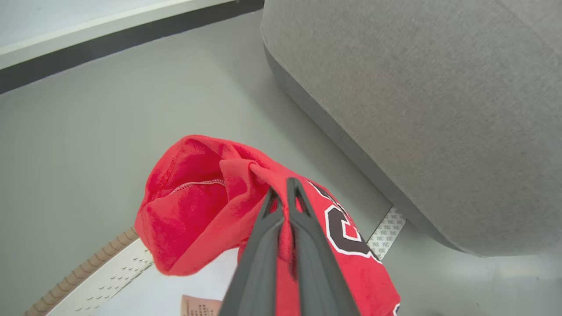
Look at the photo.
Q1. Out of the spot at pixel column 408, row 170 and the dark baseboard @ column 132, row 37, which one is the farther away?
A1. the dark baseboard @ column 132, row 37

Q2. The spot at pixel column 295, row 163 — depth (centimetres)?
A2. roughly 43.2cm

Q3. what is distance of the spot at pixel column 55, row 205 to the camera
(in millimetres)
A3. roughly 301mm

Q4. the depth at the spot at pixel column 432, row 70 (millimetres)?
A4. roughly 225mm

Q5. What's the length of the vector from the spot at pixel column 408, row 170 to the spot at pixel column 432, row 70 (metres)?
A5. roughly 0.141m

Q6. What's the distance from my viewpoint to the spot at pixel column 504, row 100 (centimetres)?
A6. roughly 20.0cm

